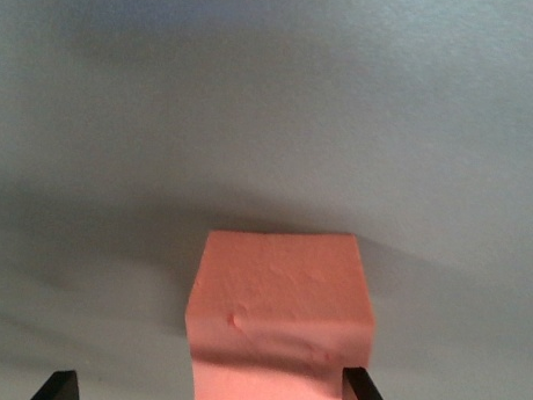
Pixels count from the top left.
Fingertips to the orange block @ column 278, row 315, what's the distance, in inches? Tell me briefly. Measured at the fingertips, my distance to the orange block @ column 278, row 315 is 1.5 in.
